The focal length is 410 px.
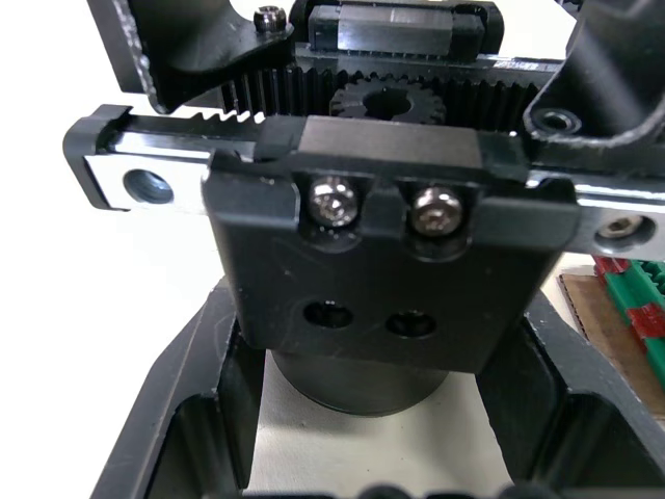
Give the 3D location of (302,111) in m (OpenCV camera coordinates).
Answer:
(-0.006, -0.025, 0.075)

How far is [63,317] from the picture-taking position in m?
0.11

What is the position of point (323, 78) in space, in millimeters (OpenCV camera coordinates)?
(-2, -30, 72)

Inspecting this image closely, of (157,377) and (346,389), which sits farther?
(346,389)

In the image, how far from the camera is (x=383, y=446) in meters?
0.09

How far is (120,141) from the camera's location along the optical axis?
0.06 meters

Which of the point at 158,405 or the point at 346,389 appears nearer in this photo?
the point at 158,405

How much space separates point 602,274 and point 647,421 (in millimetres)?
79

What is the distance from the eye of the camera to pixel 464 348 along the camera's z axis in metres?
0.06

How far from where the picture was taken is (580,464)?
0.06 meters

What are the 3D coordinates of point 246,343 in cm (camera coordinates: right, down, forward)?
(-1.5, 1.6, 7.1)

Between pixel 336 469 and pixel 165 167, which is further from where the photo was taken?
pixel 336 469

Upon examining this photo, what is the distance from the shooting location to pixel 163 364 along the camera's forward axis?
0.06 metres

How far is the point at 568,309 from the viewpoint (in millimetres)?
119

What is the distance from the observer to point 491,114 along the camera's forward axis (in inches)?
2.94

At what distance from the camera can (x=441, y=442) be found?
92mm

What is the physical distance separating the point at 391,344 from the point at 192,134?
0.04 metres

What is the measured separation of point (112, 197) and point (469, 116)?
6.2 cm

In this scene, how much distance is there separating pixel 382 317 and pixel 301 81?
43 millimetres

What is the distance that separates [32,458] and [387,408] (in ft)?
0.25

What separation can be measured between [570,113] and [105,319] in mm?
114
